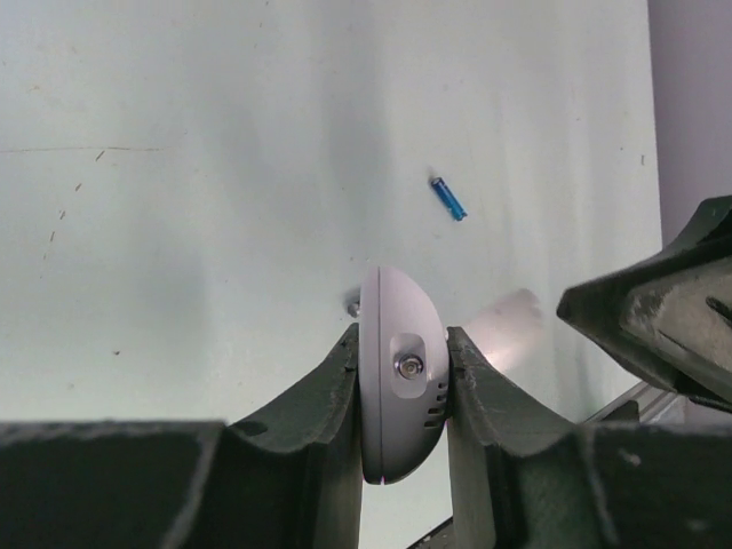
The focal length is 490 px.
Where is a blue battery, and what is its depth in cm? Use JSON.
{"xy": [447, 198], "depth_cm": 41.3}
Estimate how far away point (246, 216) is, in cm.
29.8
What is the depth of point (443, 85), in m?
0.419
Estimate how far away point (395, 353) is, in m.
0.102
